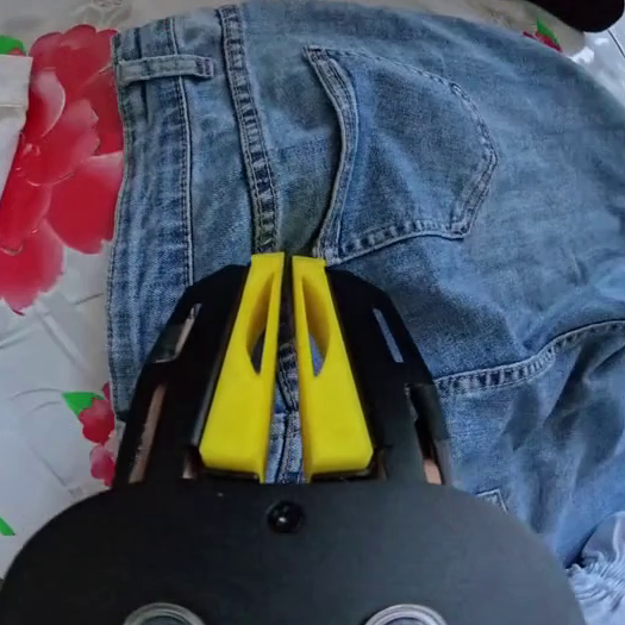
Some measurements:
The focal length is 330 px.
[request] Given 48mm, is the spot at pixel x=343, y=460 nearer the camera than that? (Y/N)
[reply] N
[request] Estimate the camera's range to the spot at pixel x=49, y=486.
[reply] 136mm
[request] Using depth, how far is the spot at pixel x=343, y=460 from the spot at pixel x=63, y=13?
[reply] 316mm
